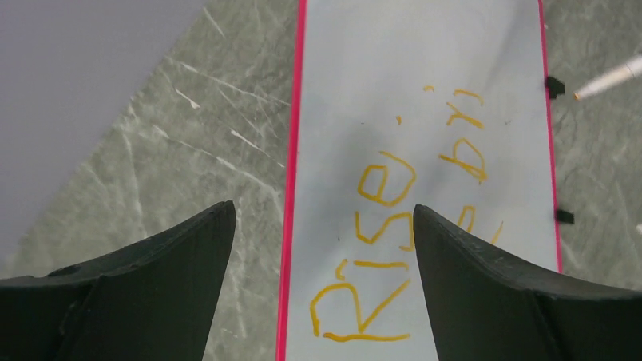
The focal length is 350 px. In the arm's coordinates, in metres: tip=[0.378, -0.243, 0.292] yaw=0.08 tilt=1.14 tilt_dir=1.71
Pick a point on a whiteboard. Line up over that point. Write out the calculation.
Whiteboard: pixel (422, 107)
Where the gripper would land: (350, 231)
Offset right in the image ~ 0.060 m
Offset up in the image ~ 0.112 m
Image right, in the arm's axes = (cos(yaw), sin(yaw)) = (cos(0.08), sin(0.08)) = (0.997, 0.080)
Image up, in the arm's axes = (-sin(yaw), cos(yaw)) = (-0.080, 0.997)
Move = offset right * image right + offset up * image up = 0.060 * (0.997, 0.080) + 0.112 * (-0.080, 0.997) = (0.051, 0.116) m
New position = tip + move = (0.378, -0.243) + (0.051, 0.116) = (0.429, -0.127) m
Distance to move = sqrt(0.051**2 + 0.116**2) = 0.127 m
Already lined up (within 0.02 m)? 0.127 >= 0.02, so no
